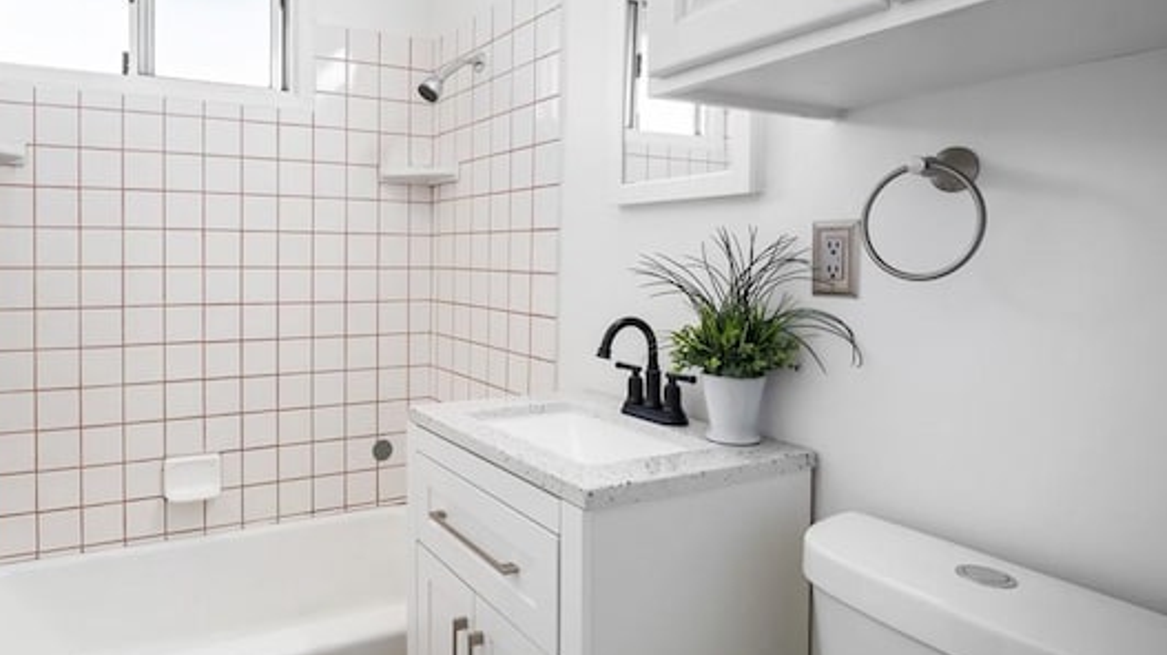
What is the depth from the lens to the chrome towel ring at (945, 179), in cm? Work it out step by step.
Opposite edges: (922, 156), (922, 283)
True size across the line of sight ~ 16.8 cm
Size in pixels = 283 - 156 = 127 px
Focal length ~ 740 px
Depth = focal length * true size / size in pixels = 740 * 16.8 / 127 = 97.9 cm
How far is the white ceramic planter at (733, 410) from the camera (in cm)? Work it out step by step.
Opposite edges: (732, 377), (732, 446)
True size across the line of sight ~ 11.6 cm
Size in pixels = 446 - 377 = 69 px
Depth = focal length * true size / size in pixels = 740 * 11.6 / 69 = 124.4 cm
